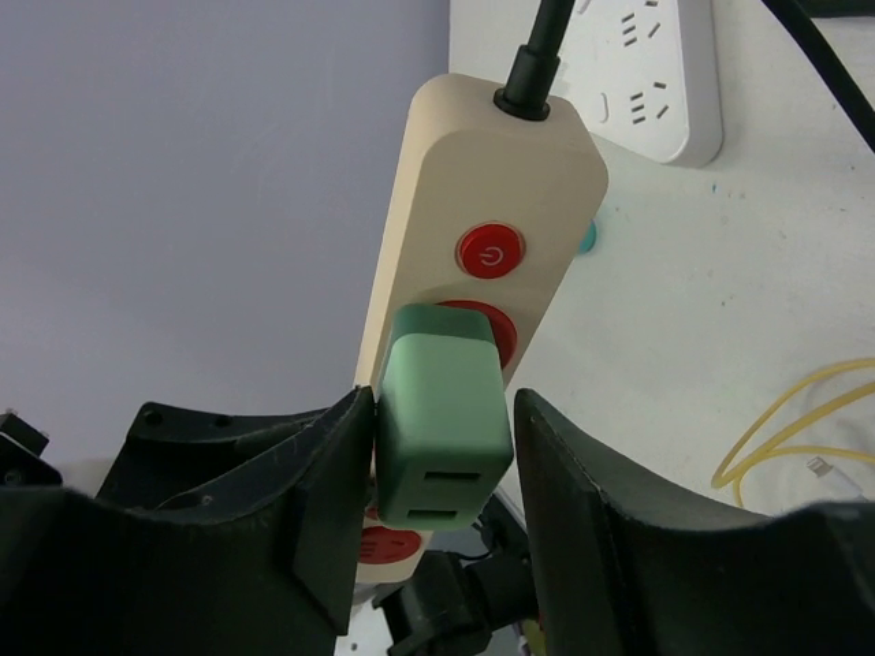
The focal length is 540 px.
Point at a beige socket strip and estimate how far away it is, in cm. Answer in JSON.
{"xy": [479, 164], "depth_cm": 11.5}
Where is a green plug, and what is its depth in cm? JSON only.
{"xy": [445, 447], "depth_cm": 11.5}
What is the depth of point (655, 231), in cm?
33.4
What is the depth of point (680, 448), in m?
0.342
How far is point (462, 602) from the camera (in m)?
0.457
